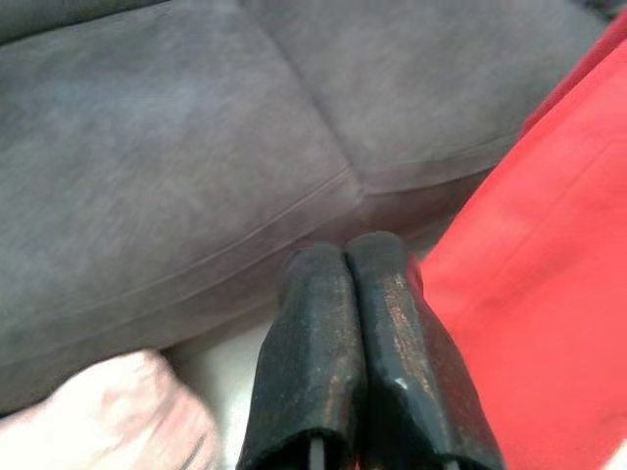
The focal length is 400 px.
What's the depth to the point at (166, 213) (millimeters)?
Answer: 427
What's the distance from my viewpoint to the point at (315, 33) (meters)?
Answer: 0.557
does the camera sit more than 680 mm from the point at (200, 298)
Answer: No
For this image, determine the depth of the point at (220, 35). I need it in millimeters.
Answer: 581
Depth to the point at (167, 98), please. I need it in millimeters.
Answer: 496
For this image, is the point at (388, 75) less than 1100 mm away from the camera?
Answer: Yes
